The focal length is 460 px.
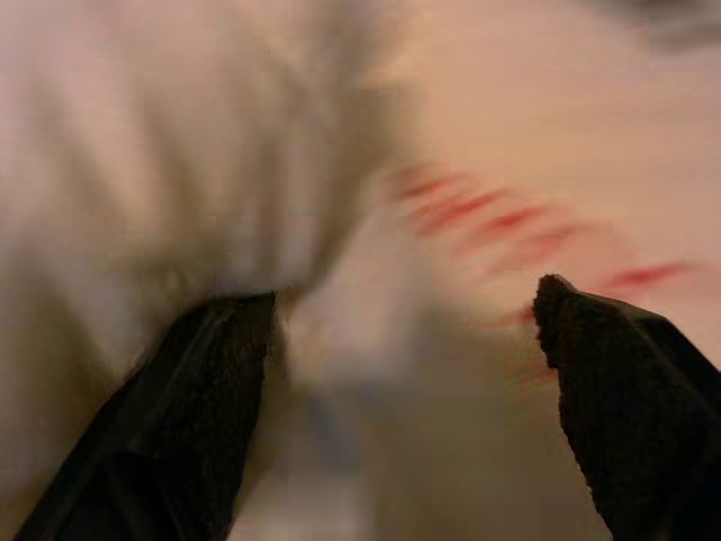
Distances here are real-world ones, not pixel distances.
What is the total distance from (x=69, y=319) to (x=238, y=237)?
0.030m

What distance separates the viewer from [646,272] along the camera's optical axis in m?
0.114

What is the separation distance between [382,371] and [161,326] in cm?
4.7

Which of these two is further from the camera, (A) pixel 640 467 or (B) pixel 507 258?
(B) pixel 507 258

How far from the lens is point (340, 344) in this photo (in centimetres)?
10.1

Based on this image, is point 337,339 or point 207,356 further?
point 337,339

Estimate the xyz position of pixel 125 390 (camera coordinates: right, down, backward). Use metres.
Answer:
(-0.035, 0.019, -0.067)

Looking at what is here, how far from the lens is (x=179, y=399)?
6.2 cm

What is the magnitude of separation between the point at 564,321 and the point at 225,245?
6.9 centimetres

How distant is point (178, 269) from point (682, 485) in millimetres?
81

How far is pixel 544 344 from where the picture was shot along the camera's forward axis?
0.108m

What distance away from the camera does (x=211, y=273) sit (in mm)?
82

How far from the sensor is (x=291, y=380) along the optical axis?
9.8cm

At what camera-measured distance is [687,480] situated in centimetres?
6.1

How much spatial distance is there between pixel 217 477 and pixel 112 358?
0.98 inches

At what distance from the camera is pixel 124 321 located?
0.231ft

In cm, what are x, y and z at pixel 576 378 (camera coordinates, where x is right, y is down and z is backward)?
(4.2, 2.2, -8.7)

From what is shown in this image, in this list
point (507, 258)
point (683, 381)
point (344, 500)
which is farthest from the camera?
point (507, 258)

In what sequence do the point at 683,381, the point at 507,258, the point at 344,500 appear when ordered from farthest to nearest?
1. the point at 507,258
2. the point at 344,500
3. the point at 683,381

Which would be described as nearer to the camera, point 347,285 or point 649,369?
point 649,369

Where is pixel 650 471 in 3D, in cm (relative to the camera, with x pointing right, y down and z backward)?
(4.4, 3.1, -6.8)

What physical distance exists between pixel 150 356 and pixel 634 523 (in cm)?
8.0

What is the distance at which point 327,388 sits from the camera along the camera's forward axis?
9.9cm
